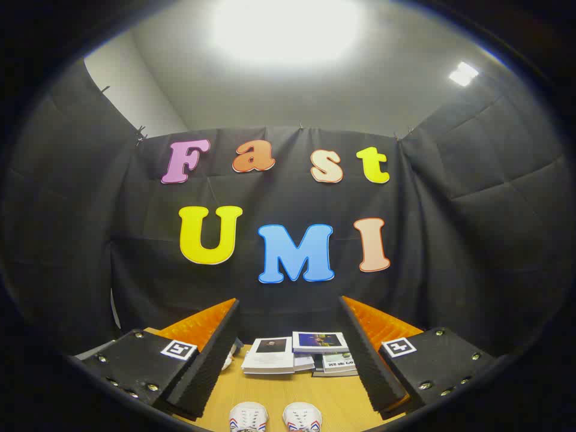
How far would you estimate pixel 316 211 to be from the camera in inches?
38.18

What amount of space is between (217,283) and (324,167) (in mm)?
886

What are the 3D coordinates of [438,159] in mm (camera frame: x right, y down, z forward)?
(789, -350, 775)

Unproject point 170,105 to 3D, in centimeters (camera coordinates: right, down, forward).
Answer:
(-159.8, -176.5, 191.9)

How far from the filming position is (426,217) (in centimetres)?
84.7

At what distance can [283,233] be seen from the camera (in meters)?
0.926

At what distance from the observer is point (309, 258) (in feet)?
2.937

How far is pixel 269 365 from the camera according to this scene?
0.423 metres

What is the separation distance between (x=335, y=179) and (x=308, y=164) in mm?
180

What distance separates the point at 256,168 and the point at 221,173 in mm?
194

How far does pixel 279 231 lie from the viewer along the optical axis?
92.7 cm

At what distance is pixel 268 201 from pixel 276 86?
192.2 centimetres

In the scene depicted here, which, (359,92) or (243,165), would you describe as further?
(359,92)

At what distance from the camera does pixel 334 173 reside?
1047 mm

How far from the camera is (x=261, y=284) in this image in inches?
33.66

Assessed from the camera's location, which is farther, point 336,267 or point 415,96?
point 415,96

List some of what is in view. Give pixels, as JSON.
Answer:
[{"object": "wooden table", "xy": [271, 393]}]

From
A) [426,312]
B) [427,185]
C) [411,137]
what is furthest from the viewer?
[411,137]
